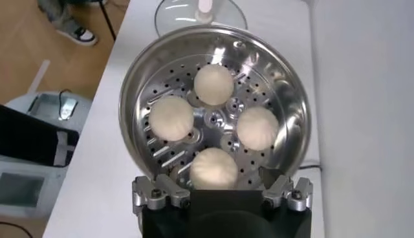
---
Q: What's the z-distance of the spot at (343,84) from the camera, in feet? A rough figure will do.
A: approximately 2 ft
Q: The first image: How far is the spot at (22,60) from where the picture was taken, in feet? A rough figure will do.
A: approximately 4 ft
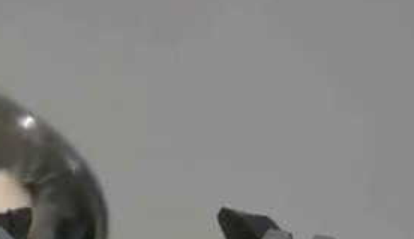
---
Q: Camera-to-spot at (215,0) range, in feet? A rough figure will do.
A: approximately 2 ft
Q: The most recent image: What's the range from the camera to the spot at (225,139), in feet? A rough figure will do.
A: approximately 2 ft
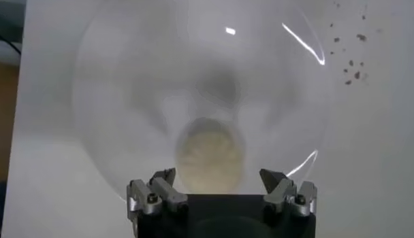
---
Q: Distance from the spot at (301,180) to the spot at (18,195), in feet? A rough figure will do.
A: approximately 1 ft
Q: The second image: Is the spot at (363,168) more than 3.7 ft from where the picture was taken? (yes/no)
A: no
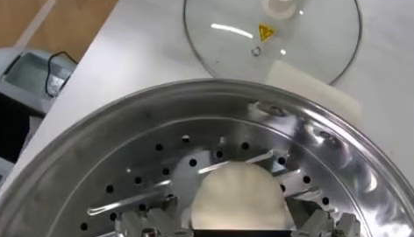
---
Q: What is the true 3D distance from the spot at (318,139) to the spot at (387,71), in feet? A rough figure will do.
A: approximately 1 ft
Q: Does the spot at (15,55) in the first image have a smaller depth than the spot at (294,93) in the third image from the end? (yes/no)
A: no
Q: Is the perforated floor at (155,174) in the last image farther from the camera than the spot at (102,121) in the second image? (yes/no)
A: no
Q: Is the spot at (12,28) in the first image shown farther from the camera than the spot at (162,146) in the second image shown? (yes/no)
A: yes
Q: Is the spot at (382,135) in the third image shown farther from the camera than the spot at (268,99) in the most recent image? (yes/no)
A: yes
